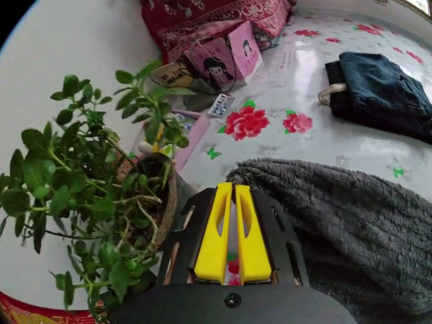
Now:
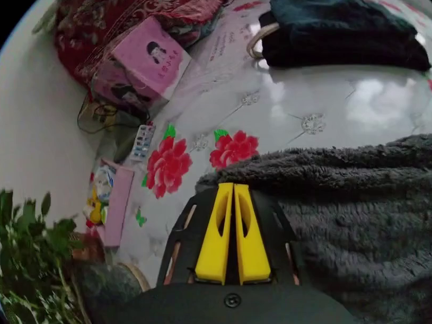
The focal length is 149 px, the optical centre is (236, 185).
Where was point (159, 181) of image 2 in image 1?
[239, 130]
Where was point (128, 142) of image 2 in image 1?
[204, 103]
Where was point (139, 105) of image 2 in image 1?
[219, 80]
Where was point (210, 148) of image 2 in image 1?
[283, 118]
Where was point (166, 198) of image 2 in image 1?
[245, 140]
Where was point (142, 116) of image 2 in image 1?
[217, 88]
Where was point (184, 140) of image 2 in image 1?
[264, 110]
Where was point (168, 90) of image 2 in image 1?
[248, 77]
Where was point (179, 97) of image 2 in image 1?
[256, 84]
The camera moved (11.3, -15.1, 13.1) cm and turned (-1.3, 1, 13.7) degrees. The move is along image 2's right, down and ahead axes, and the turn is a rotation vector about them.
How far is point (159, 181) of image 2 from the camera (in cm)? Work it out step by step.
In image 1: (239, 130)
Lens distortion: too large to triangulate
Estimated depth ≈ 26.4 cm
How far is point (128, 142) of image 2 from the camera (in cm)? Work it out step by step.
In image 1: (204, 103)
Lens distortion: too large to triangulate
Estimated depth ≈ 33.7 cm
